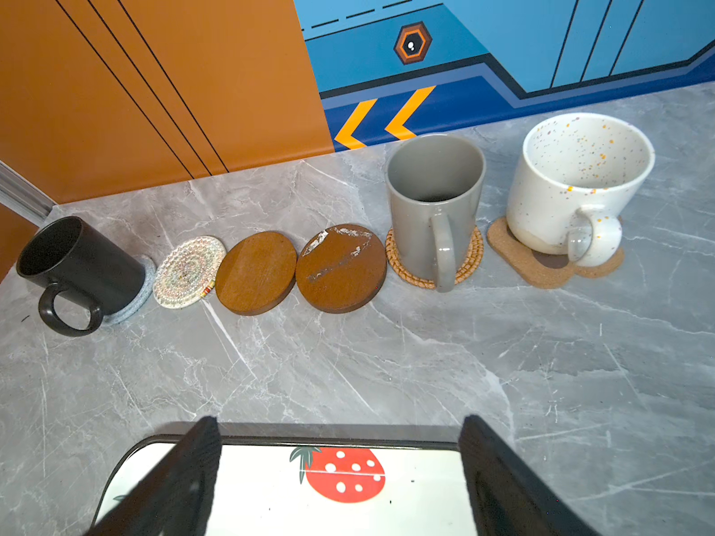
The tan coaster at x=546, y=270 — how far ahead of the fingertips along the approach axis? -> The tan coaster at x=546, y=270: 7.8 inches.
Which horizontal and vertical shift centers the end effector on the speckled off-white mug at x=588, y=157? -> You'd go 9.3 inches to the right and 1.6 inches up.
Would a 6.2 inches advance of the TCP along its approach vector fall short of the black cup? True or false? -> true
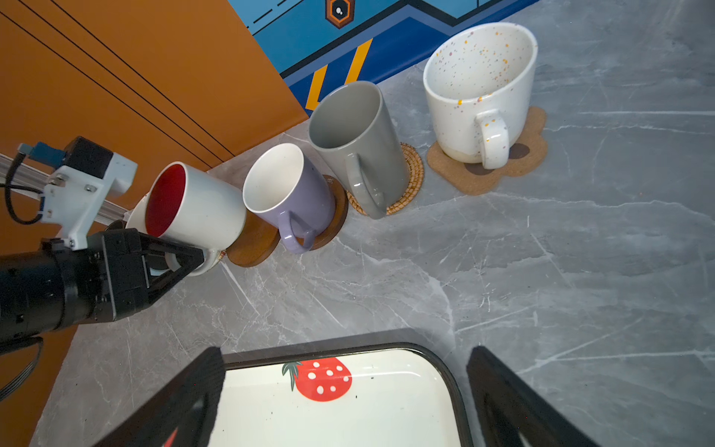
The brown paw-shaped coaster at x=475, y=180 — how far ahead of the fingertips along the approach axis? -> The brown paw-shaped coaster at x=475, y=180: 7.8 inches.
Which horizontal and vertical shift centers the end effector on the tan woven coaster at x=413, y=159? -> You'd go 3.4 inches to the right and 0.1 inches up.
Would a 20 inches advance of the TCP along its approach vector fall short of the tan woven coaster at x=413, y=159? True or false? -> false
